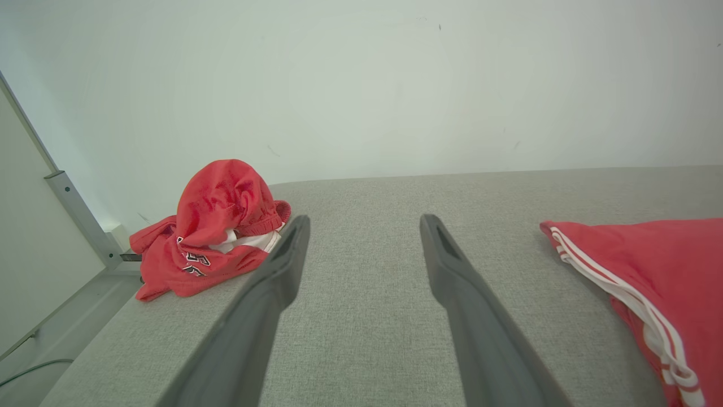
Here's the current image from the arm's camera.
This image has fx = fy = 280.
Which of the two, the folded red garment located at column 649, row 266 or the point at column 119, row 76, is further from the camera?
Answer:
the point at column 119, row 76
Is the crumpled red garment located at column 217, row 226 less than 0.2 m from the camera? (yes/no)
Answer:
no
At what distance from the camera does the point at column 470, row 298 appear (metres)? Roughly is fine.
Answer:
0.08 m
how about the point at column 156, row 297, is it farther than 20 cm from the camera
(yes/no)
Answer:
yes
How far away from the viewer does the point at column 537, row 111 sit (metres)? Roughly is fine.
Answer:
0.59 m
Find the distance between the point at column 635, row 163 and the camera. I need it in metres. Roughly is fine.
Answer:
0.62 m
